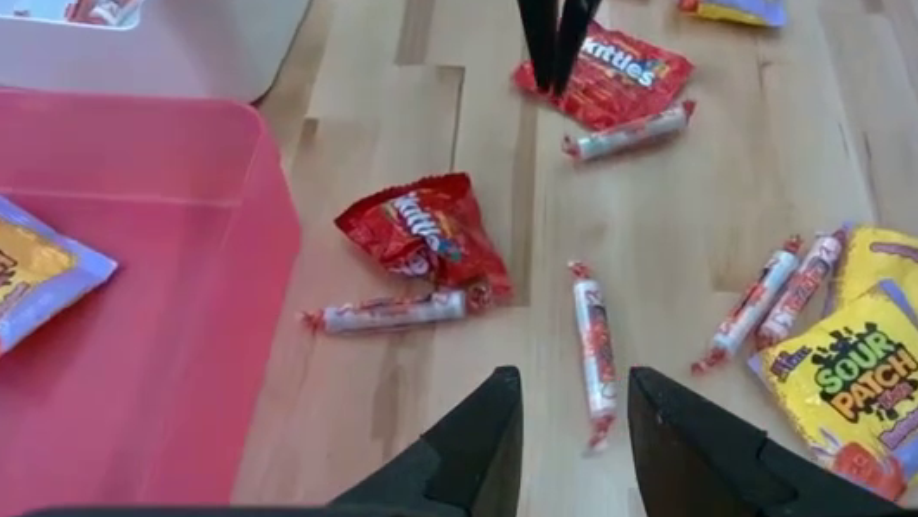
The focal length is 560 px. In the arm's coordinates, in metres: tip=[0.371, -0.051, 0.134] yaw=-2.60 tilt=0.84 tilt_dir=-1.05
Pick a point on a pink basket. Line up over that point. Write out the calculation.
Pink basket: pixel (111, 407)
Going straight down, the gripper lands at: (544, 497)
Gap right in the picture: about -0.191 m
Gap up in the picture: about 0.038 m
Picture right, in the arm's axes = (cos(yaw), sin(yaw)) = (cos(-2.60), sin(-2.60)) = (-0.857, -0.516)
Picture up, in the arm's axes = (-sin(yaw), cos(yaw)) = (0.516, -0.857)
Move = gap right * picture right + gap up * picture up = -0.191 * (-0.857, -0.516) + 0.038 * (0.516, -0.857) = (0.183, 0.066) m
Target = tip + move = (0.371, -0.051) + (0.183, 0.066) = (0.554, 0.015) m
Length of the move = sqrt(0.183^2 + 0.066^2) = 0.195 m
Lined up to begin with (within 0.02 m)? 0.195 >= 0.02, so no
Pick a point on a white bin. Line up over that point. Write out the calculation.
White bin: pixel (199, 45)
Going straight down, the gripper lands at: (544, 497)
Gap right in the picture: about -0.167 m
Gap up in the picture: about 0.201 m
Picture right, in the arm's axes = (cos(yaw), sin(yaw)) = (cos(-2.60), sin(-2.60)) = (-0.857, -0.516)
Picture up, in the arm's axes = (-sin(yaw), cos(yaw)) = (0.516, -0.857)
Move = gap right * picture right + gap up * picture up = -0.167 * (-0.857, -0.516) + 0.201 * (0.516, -0.857) = (0.247, -0.086) m
Target = tip + move = (0.371, -0.051) + (0.247, -0.086) = (0.618, -0.137) m
Length of the move = sqrt(0.247^2 + (-0.086)^2) = 0.262 m
Lined up to begin with (within 0.02 m)? 0.262 >= 0.02, so no
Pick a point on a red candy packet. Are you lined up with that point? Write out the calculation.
Red candy packet: pixel (630, 78)
Going straight down, the gripper lands at: (544, 497)
Gap right in the picture: about 0.054 m
Gap up in the picture: about 0.227 m
Picture right, in the arm's axes = (cos(yaw), sin(yaw)) = (cos(-2.60), sin(-2.60)) = (-0.857, -0.516)
Picture up, in the arm's axes = (-sin(yaw), cos(yaw)) = (0.516, -0.857)
Move = gap right * picture right + gap up * picture up = 0.054 * (-0.857, -0.516) + 0.227 * (0.516, -0.857) = (0.071, -0.222) m
Target = tip + move = (0.371, -0.051) + (0.071, -0.222) = (0.442, -0.273) m
Length of the move = sqrt(0.071^2 + (-0.222)^2) = 0.233 m
Lined up (within 0.02 m)? 0.233 >= 0.02, so no
